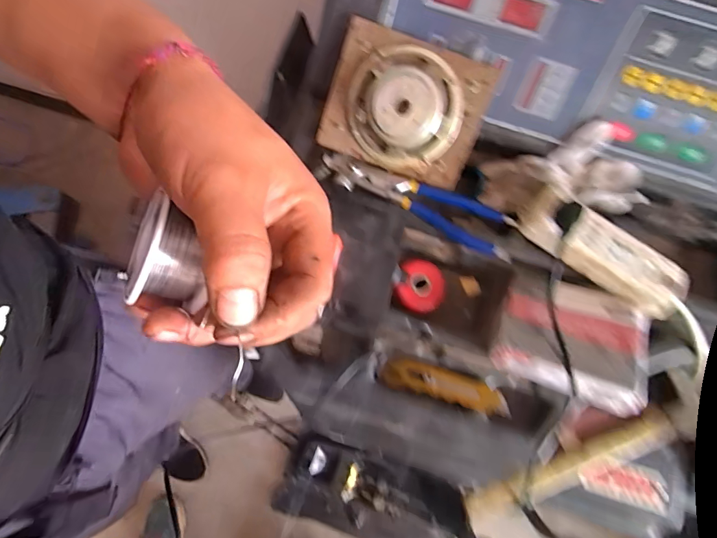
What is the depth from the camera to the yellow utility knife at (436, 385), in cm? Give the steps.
Edge pixels: (380, 368), (507, 404)
Real size across the view ≈ 15.4 cm
Size in pixels = √((507 − 380)² + (404 − 368)²) = 132 px
Focal length ≈ 410 px
Distance from the camera = focal length × real size / size in pixels = 410 × 15.4 / 132 = 47.8 cm
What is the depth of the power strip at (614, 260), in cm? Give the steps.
Edge pixels: (521, 206), (674, 308)
Real size across the view ≈ 19.9 cm
Size in pixels = √((674 − 521)² + (308 − 206)²) = 184 px
Distance from the camera = focal length × real size / size in pixels = 410 × 19.9 / 184 = 44.3 cm
